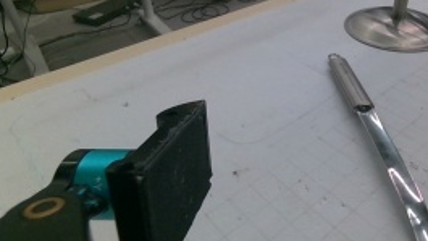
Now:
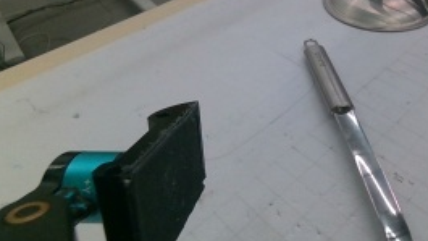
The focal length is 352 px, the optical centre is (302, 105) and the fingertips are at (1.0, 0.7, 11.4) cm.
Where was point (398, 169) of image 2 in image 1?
[413, 159]
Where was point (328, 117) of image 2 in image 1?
[351, 115]
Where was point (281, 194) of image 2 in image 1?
[309, 174]
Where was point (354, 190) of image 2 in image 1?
[374, 173]
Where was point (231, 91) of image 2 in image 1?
[263, 91]
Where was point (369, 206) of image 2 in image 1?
[388, 186]
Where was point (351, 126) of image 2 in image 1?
[372, 122]
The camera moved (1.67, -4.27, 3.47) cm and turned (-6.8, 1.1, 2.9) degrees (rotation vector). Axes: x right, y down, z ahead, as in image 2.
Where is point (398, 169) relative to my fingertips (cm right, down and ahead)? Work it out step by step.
Match in image 1: (413, 159)
Lens distortion: small
Corrected for the turn = (413, 159) rotated by (6.8, -1.1, -2.9) degrees = (406, 111)
Parallax in y = 111 - 169 = -58 px
Pixels from centre = 111 - 105 = 6 px
Depth = (focal length * move down - pixels from centre * move ahead) / parallax = (352 * (-4.27) - 6 * 3.47) / (-58) = (-1503.04 - 20.82) / (-58) = -1523.86 / (-58) = 26.3 cm
Right of the camera = (x - centre x) * depth / focal length = (398 - 302) * 26.3 / 352 = 7.2 cm
Down from the camera = (y - centre y) * depth / focal length = (169 - 105) * 26.3 / 352 = 4.8 cm
Offset = (right, down, depth) - fingertips = (7.2, 4.8, 26.3) - (1.0, 0.7, 11.4) = (6.2, 4.1, 14.9) cm
Between the fingers? no
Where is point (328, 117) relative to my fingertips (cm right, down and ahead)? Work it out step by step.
Match in image 1: (351, 115)
Lens distortion: small
Corrected for the turn = (351, 115) rotated by (6.8, -1.1, -2.9) degrees = (344, 71)
Parallax in y = 71 - 117 = -46 px
Pixels from centre = 71 - 105 = -34 px
Depth = (focal length * move down - pixels from centre * move ahead) / parallax = (352 * (-4.27) - (-34) * 3.47) / (-46) = (-1503.04 - (-117.98)) / (-46) = -1385.06 / (-46) = 30.1 cm
Right of the camera = (x - centre x) * depth / focal length = (328 - 302) * 30.1 / 352 = 2.2 cm
Down from the camera = (y - centre y) * depth / focal length = (117 - 105) * 30.1 / 352 = 1.0 cm
Offset = (right, down, depth) - fingertips = (2.2, 1.0, 30.1) - (1.0, 0.7, 11.4) = (1.2, 0.3, 18.7) cm
Between the fingers? no
